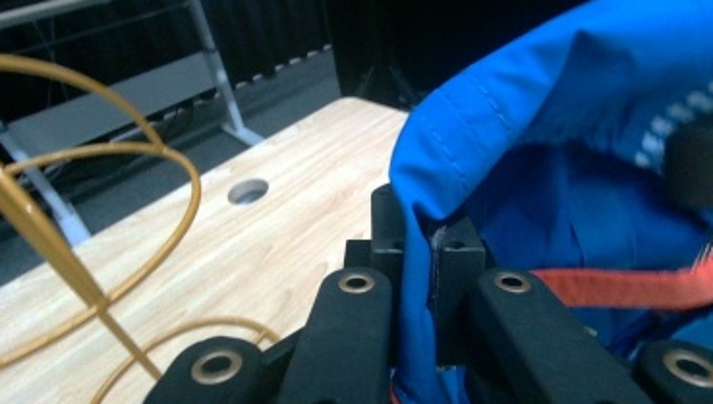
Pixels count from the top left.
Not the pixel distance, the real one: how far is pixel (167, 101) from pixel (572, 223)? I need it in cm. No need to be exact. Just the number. 182
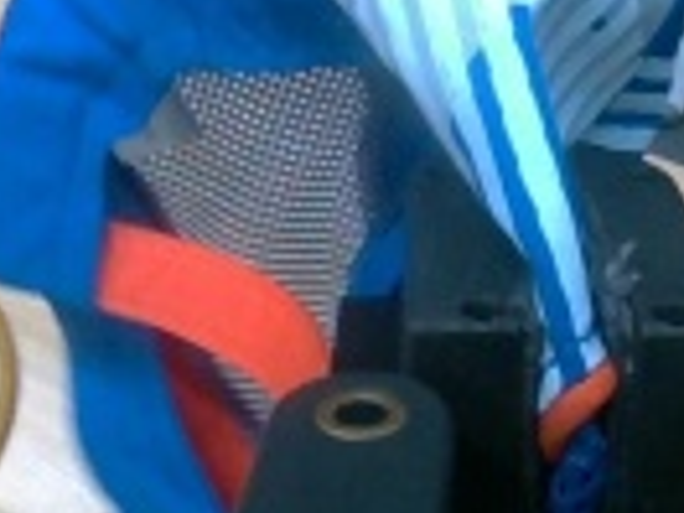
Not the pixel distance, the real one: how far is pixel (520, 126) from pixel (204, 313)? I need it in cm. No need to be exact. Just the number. 5
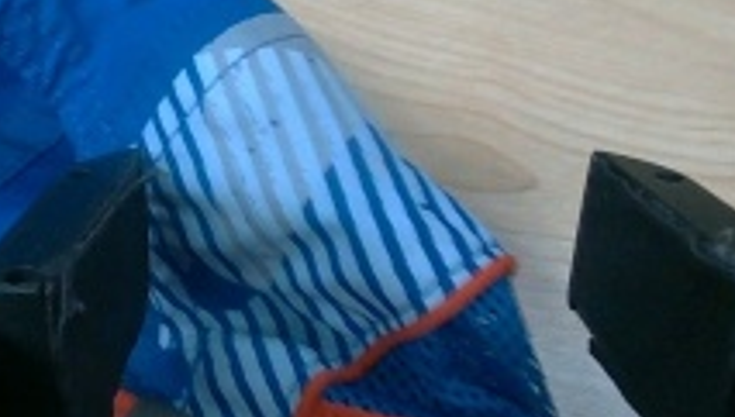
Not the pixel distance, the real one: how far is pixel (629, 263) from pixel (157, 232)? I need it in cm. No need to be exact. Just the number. 6
